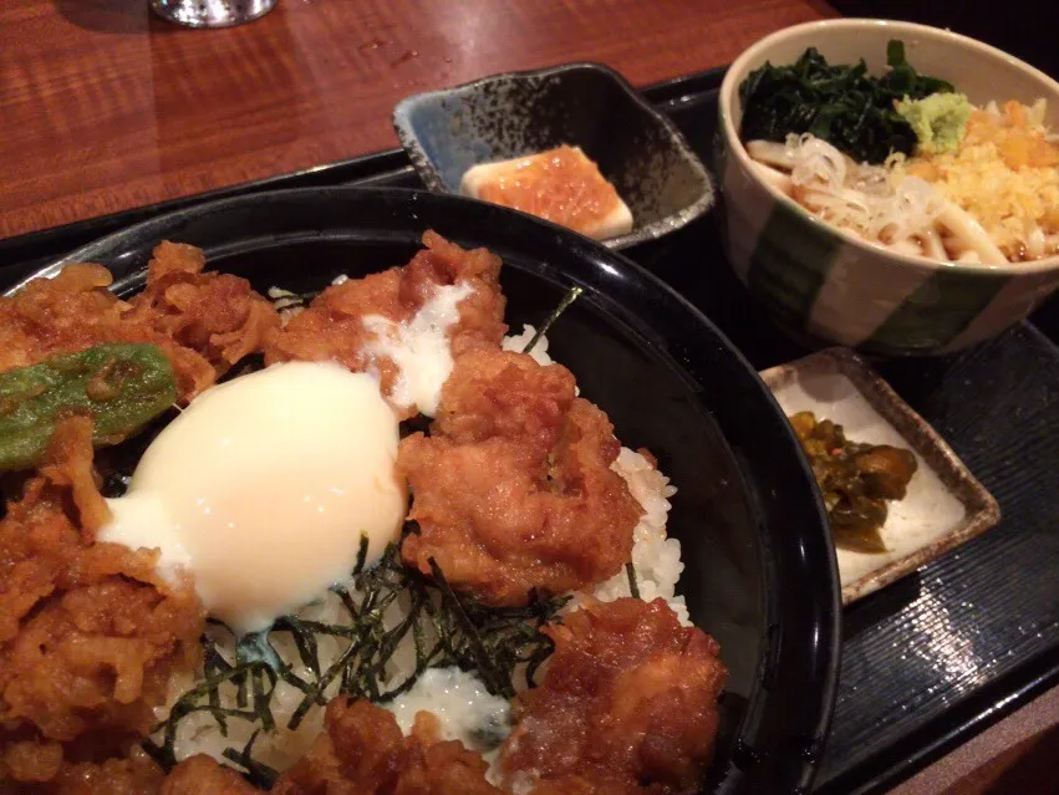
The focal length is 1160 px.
Checking: how far is the karaage piece located at <515, 483> from my camera right now? A rough figure will do.
About 22 cm.
Let me know whether point <1017, 244> is farther from the camera than 50 cm. Answer yes or no.
no
What's the depth to the soft poached egg located at <269, 489>? A rough figure will do.
Somewhere near 22 cm.
Please tell me the depth of point <249, 19> as seen from the camera. A rough figure will do.
Maybe 39 cm.
I want the one farther from the camera, the pickled vegetable located at <854, 480> or point <54, 474>.
That's the pickled vegetable located at <854, 480>.
